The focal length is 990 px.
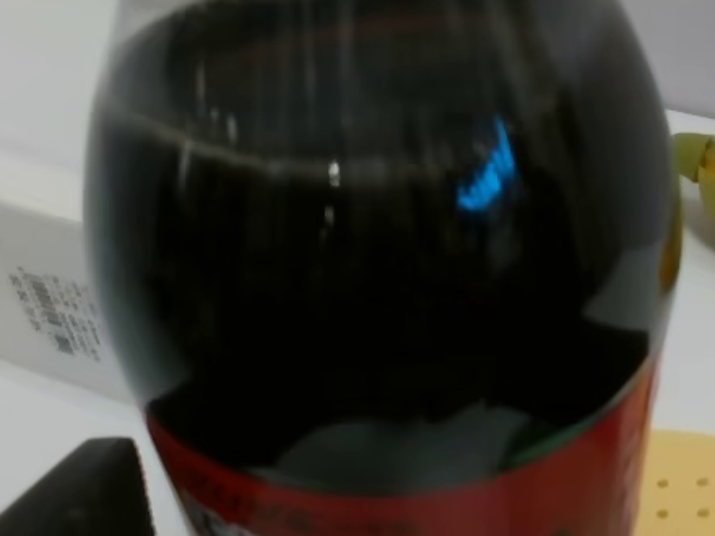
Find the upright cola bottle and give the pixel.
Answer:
[379,278]

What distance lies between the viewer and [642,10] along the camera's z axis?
0.38 metres

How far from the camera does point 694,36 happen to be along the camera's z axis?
37.5 centimetres

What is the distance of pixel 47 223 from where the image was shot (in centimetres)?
25.2

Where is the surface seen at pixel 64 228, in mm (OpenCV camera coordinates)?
(-72, -10, 249)

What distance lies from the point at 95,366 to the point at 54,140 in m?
0.17

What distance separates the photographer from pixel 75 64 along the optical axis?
47.9 centimetres

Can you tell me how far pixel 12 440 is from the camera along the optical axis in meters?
0.30

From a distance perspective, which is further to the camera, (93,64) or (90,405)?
(93,64)

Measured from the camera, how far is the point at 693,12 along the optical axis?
1.209 feet

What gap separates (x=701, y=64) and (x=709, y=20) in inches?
0.76

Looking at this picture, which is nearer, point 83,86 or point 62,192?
point 62,192

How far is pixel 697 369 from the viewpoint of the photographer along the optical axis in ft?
0.99

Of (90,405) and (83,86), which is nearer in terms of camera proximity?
(90,405)

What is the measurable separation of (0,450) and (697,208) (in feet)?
0.81

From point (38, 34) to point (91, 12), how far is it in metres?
0.03

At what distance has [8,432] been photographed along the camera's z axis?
0.987 feet

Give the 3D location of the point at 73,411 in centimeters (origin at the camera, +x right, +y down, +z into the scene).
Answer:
(-8.5, 4.4, 30.3)
